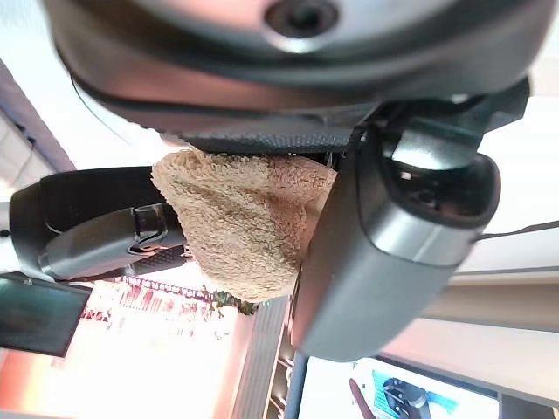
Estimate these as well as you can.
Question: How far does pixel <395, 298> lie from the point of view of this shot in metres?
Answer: About 0.073 meters.

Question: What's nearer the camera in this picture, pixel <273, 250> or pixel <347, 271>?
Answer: That would be pixel <347, 271>.

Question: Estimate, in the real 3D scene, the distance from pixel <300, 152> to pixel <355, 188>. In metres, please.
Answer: Roughly 0.040 meters in a straight line.

